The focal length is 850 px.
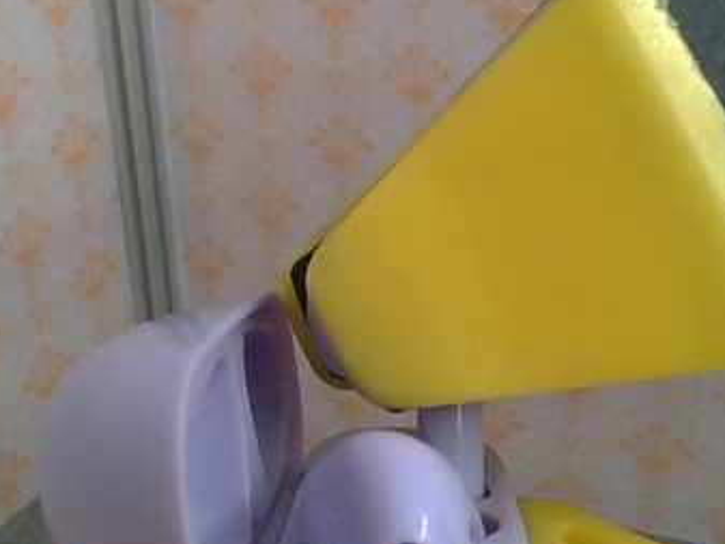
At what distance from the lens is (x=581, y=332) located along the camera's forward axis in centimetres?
6.5

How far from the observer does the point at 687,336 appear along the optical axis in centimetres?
6.2

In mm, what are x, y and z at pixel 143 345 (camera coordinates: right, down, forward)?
(-16, 5, 62)

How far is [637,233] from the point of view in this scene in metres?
0.062

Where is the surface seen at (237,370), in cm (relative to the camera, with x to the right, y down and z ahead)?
(-1.0, 0.8, 6.9)

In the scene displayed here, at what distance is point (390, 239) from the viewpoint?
7.1 centimetres

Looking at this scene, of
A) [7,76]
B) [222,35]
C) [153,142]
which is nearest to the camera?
[7,76]

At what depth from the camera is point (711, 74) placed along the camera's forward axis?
61mm

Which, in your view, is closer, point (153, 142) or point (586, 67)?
point (586, 67)

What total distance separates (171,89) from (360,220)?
0.732m

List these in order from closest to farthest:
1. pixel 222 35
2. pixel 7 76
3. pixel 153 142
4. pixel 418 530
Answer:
pixel 418 530 → pixel 7 76 → pixel 222 35 → pixel 153 142

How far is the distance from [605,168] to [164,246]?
0.780 metres

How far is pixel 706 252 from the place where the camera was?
0.197 ft

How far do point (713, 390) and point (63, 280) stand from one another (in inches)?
21.74

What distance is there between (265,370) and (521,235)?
0.029 meters

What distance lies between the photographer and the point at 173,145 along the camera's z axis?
78.6 cm

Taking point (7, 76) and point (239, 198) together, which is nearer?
point (7, 76)

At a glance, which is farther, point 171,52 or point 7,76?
point 171,52

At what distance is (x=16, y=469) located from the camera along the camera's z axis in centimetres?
72.1

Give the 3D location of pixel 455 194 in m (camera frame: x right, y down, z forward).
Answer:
(0.007, -0.006, 0.067)

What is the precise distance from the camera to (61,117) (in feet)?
2.329

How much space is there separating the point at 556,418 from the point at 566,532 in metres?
0.687
